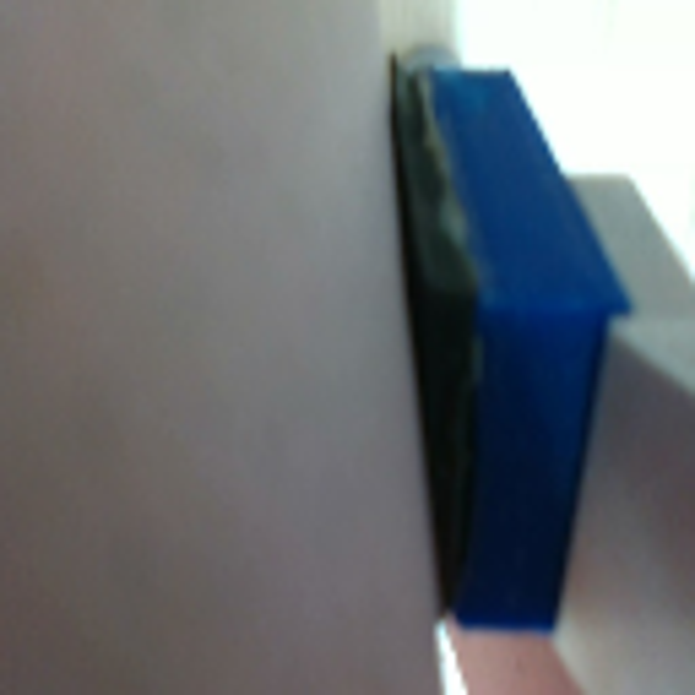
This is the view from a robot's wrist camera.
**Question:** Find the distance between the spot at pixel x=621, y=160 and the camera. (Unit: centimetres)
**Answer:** 60.0 cm

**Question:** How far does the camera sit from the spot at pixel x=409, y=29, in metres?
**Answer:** 0.583 m

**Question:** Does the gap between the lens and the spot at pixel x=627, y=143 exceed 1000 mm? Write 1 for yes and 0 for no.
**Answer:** 0

